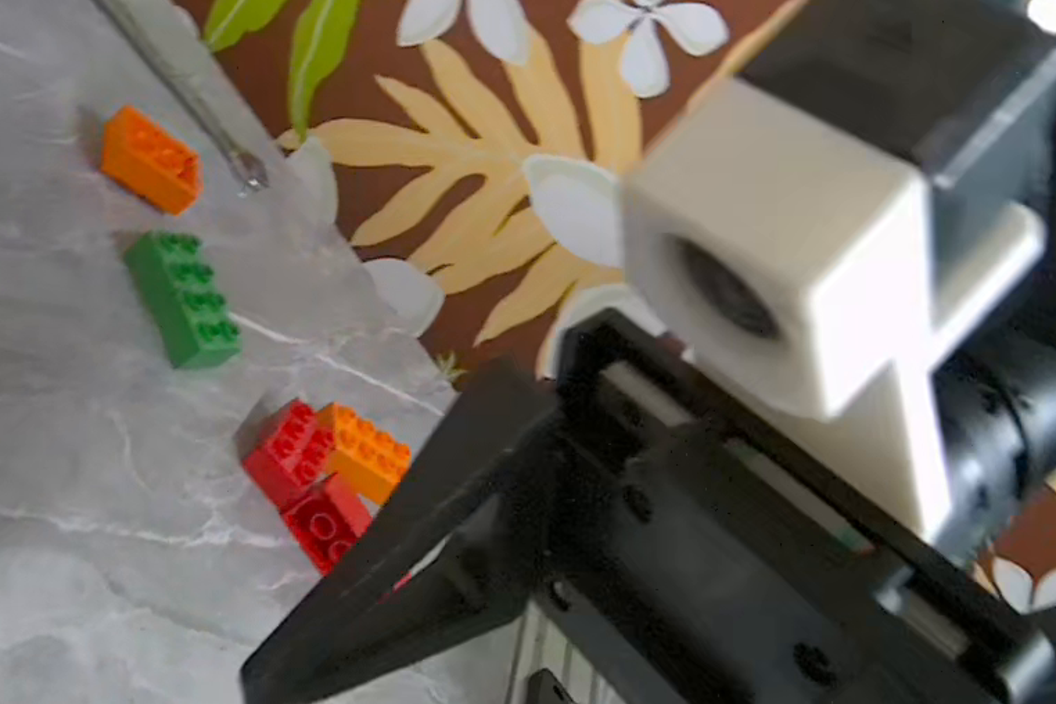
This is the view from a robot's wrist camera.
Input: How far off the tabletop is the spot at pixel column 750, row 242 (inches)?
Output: Approximately 10.6 in
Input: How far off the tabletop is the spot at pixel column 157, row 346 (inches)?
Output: Approximately 0.0 in
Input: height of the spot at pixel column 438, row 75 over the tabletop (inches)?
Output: Approximately 4.2 in
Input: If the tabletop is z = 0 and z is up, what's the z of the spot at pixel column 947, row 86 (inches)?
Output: Approximately 11.6 in
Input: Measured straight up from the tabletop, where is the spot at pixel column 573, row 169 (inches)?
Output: Approximately 5.9 in
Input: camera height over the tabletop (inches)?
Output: Approximately 11.0 in
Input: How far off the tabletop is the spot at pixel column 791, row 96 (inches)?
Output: Approximately 11.1 in
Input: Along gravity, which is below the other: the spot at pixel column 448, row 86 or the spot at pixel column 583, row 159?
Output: The spot at pixel column 448, row 86
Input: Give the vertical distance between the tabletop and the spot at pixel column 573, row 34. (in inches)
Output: Approximately 7.8 in
